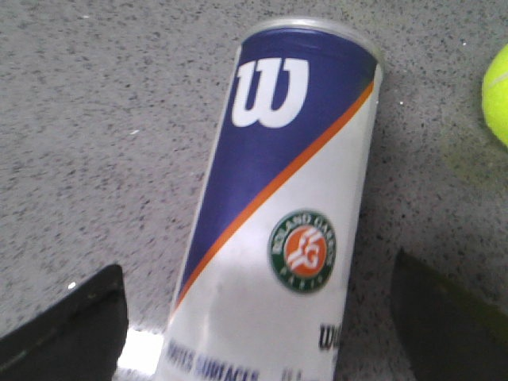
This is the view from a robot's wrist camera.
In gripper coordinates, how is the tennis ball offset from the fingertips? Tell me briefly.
I'd say 0.112 m right, 0.047 m up and 0.094 m forward.

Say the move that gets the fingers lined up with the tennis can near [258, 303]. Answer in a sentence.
Move 0.001 m left and 0.020 m down to align with the tennis can.

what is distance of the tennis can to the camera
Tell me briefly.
Around 0.141 m.

